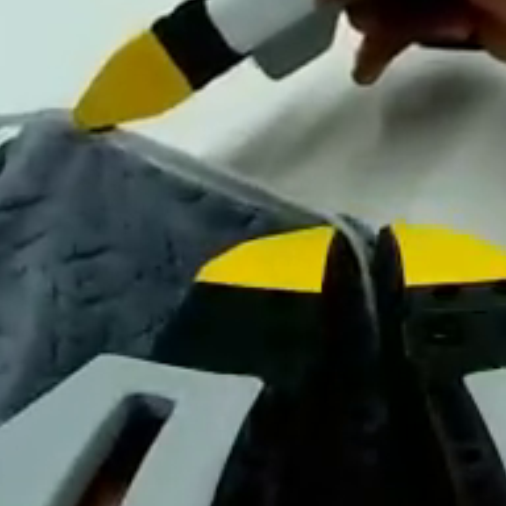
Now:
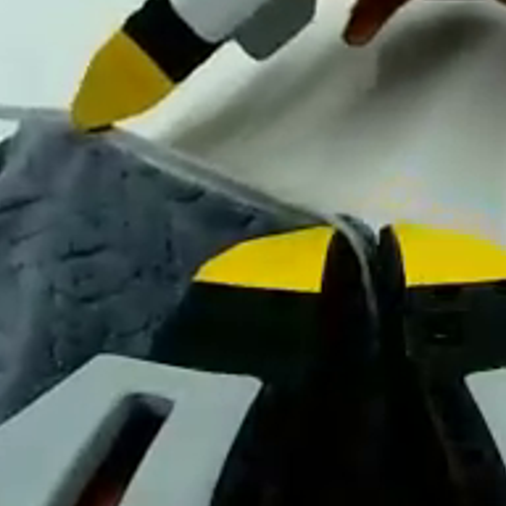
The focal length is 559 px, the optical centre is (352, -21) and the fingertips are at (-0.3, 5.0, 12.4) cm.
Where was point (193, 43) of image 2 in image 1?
[220, 51]
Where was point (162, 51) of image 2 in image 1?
[186, 56]
